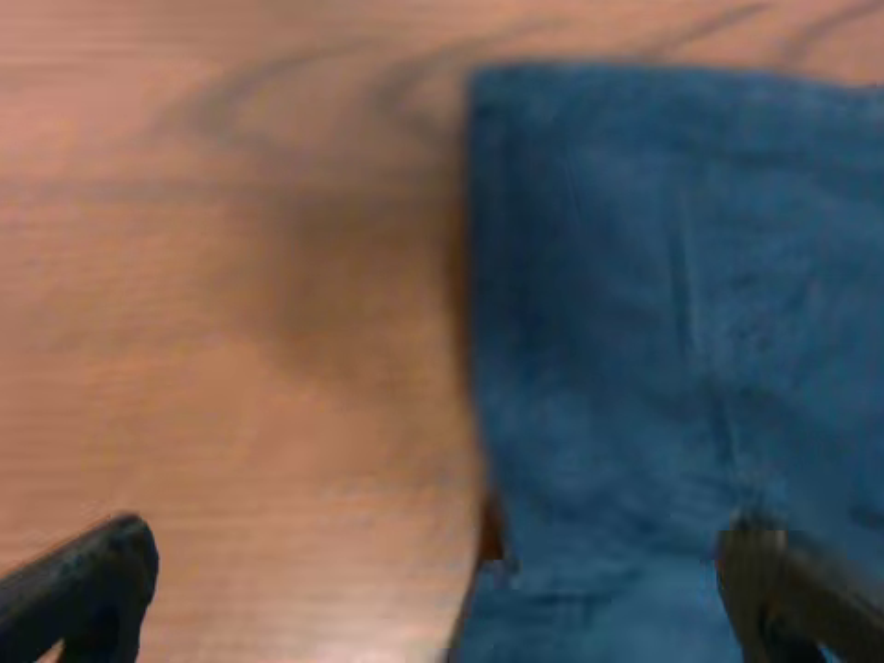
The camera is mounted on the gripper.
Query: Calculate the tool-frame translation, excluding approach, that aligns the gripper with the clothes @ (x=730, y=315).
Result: Right by 13.3 cm, then down by 4.0 cm
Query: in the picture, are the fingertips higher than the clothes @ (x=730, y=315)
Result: No
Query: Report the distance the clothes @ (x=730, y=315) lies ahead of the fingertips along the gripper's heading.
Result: 17.7 cm
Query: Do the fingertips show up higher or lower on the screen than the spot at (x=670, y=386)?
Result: Lower
